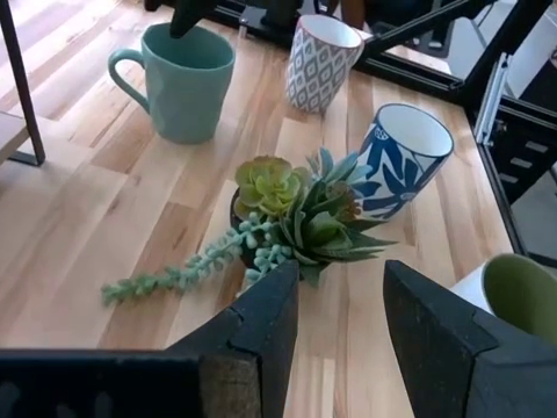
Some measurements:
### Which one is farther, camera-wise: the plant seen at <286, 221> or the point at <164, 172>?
The point at <164, 172>.

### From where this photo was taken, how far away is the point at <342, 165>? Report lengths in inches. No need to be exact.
~12 in.

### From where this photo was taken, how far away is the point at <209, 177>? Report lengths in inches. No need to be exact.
~16 in.

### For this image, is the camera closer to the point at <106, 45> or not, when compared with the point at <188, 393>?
No.

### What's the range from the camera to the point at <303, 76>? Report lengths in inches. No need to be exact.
~19 in.

